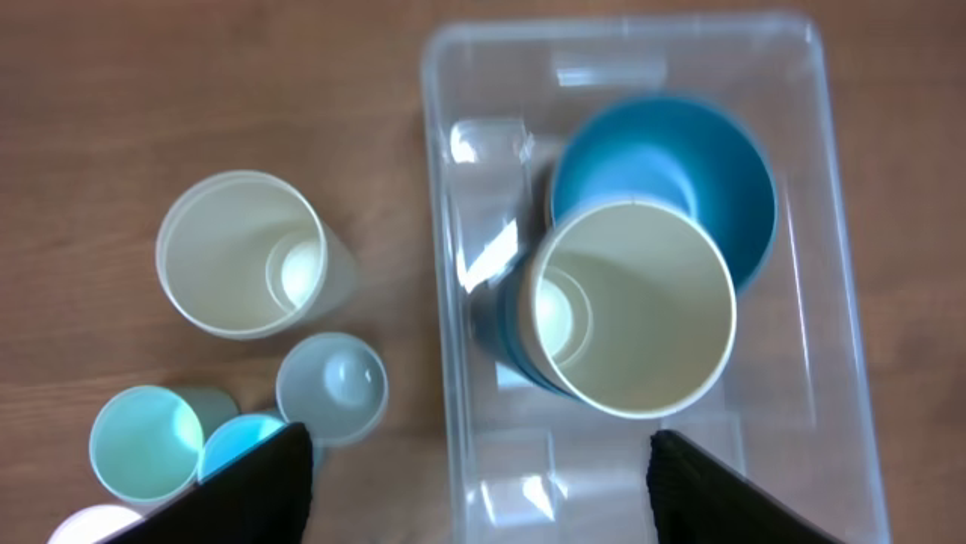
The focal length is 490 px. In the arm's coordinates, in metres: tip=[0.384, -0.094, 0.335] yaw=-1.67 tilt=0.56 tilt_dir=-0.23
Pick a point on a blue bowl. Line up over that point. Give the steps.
Blue bowl: pixel (661, 150)
Spot straight below the gripper: (455, 360)
Offset right in the picture ≈ 0.171 m
Offset up in the picture ≈ 0.168 m
Picture right, in the arm's axes = (cos(yaw), sin(yaw)) = (cos(-1.67), sin(-1.67)) = (-0.099, -0.995)
Picture up, in the arm's axes = (-sin(yaw), cos(yaw)) = (0.995, -0.099)
Move = offset right × picture right + offset up × picture up = 0.171 × (-0.099, -0.995) + 0.168 × (0.995, -0.099) = (0.150, -0.187) m
Target = tip + move = (0.384, -0.094) + (0.150, -0.187) = (0.534, -0.281) m
Distance to move = √(0.150² + (-0.187)²) = 0.240 m
Lined up already (within 0.02 m)? 0.240 ≥ 0.02, so no
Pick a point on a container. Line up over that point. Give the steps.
Container: pixel (548, 458)
Spot straight below the gripper: (455, 360)
Offset right in the picture ≈ 0.086 m
Offset up in the picture ≈ -0.095 m
Picture right, in the arm's axes = (cos(yaw), sin(yaw)) = (cos(-1.67), sin(-1.67)) = (-0.099, -0.995)
Picture up, in the arm's axes = (-sin(yaw), cos(yaw)) = (0.995, -0.099)
Move = offset right × picture right + offset up × picture up = 0.086 × (-0.099, -0.995) + (-0.095) × (0.995, -0.099) = (-0.103, -0.076) m
Target = tip + move = (0.384, -0.094) + (-0.103, -0.076) = (0.281, -0.170) m
Distance to move = √((-0.103)² + (-0.076)²) = 0.128 m
Lined up already (within 0.02 m)? 0.128 ≥ 0.02, so no
